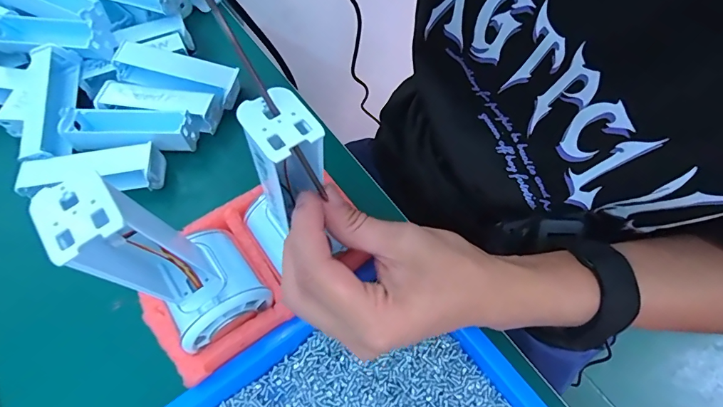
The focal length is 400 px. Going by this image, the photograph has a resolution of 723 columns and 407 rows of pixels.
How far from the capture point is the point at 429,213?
14.84 inches

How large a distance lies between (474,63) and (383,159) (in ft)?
0.576

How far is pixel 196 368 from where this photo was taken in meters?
0.235

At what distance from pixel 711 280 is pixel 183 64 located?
0.430 meters

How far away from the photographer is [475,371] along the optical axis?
0.833 feet

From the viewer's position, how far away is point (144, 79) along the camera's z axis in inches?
14.52

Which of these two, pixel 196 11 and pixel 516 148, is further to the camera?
pixel 196 11

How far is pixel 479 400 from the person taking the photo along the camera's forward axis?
0.246 metres

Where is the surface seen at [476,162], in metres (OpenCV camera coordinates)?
(0.098, -0.035, 0.337)

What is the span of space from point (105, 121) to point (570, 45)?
0.368 m

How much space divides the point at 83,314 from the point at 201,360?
0.146 m

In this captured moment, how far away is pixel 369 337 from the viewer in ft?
0.573

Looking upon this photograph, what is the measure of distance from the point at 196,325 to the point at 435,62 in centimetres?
27.3

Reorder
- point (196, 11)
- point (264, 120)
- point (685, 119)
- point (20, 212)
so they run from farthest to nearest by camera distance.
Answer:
point (196, 11), point (20, 212), point (685, 119), point (264, 120)

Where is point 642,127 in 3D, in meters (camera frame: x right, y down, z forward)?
(0.152, -0.041, 0.213)

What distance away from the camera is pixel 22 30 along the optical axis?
386mm

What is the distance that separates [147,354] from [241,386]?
10.5 cm

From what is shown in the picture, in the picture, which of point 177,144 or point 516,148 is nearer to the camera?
point 516,148

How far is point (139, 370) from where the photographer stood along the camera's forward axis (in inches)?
12.24

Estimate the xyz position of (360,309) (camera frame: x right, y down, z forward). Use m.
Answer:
(0.000, 0.045, 0.172)

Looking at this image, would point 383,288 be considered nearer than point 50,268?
Yes

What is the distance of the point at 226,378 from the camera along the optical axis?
249 millimetres

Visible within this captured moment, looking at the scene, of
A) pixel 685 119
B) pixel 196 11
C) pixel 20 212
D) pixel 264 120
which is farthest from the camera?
pixel 196 11
